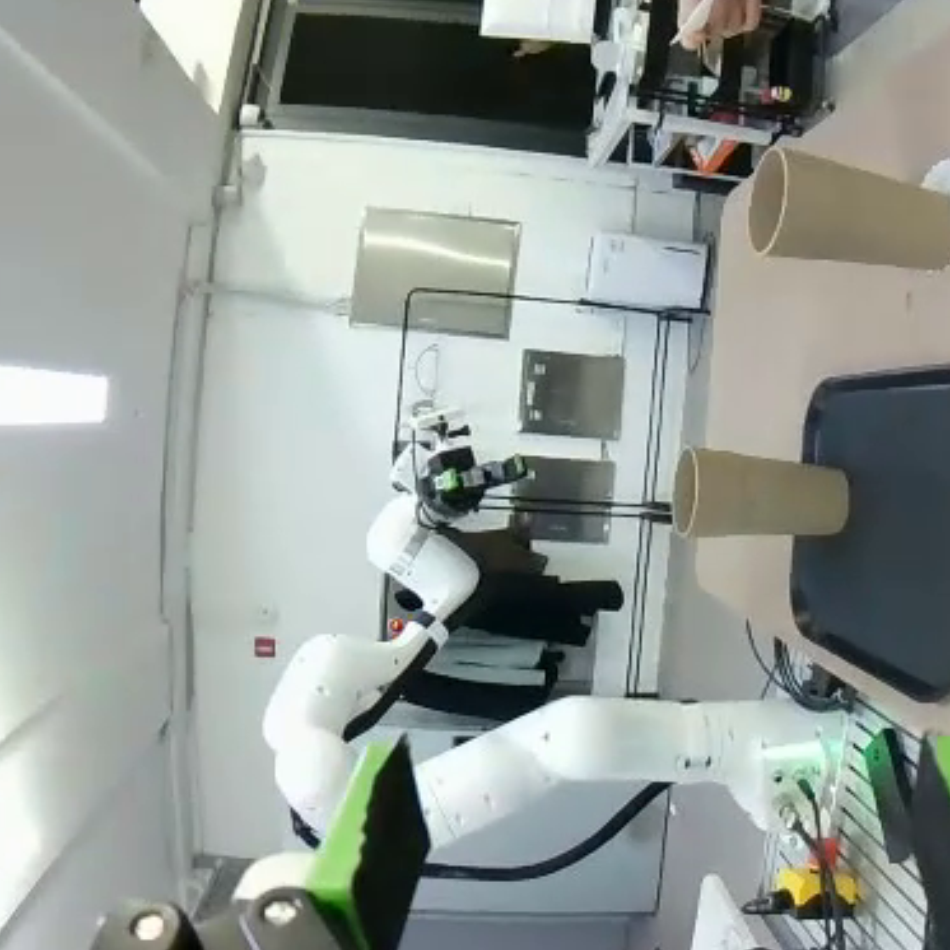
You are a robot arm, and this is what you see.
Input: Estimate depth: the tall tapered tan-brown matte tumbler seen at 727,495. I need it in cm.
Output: 82.1 cm
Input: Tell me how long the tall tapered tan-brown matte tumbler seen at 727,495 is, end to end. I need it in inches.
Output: 6.5 in
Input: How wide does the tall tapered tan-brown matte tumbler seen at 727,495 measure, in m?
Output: 0.069 m
